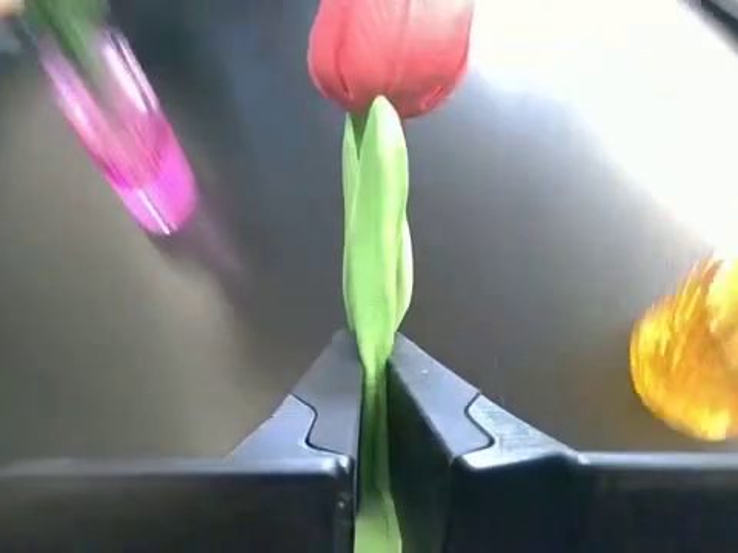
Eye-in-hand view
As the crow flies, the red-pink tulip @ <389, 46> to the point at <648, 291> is 22 cm.
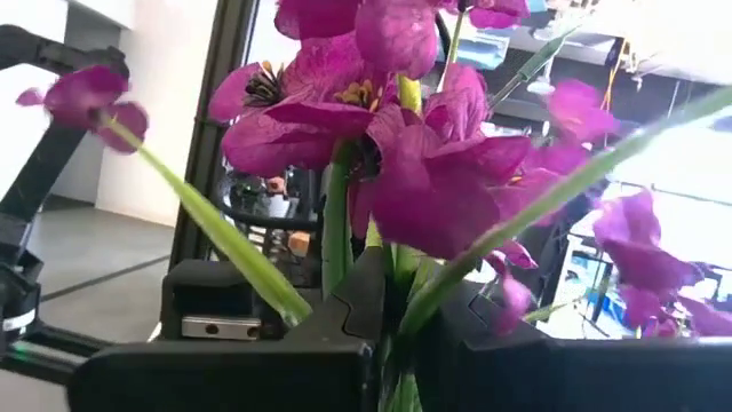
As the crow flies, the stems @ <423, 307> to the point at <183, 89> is 439 cm.
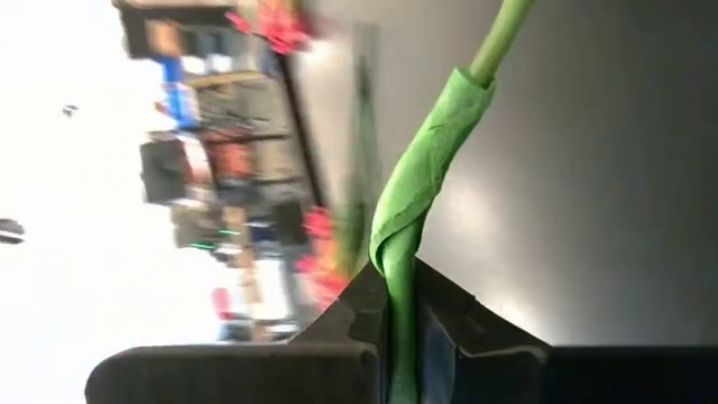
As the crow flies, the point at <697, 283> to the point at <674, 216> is 3 cm.
